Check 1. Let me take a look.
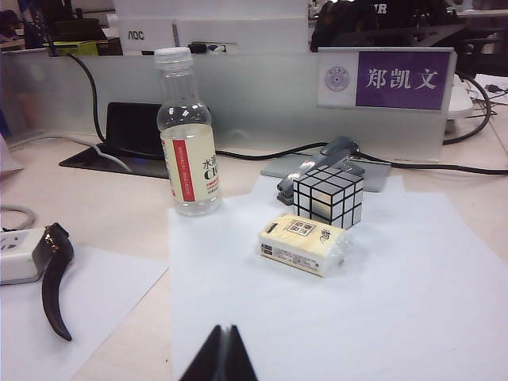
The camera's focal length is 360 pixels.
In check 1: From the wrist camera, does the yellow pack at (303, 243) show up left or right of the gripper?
right

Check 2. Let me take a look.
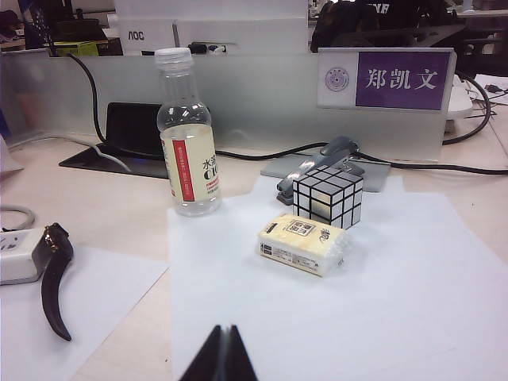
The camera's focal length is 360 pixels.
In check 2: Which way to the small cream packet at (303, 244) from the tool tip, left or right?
right

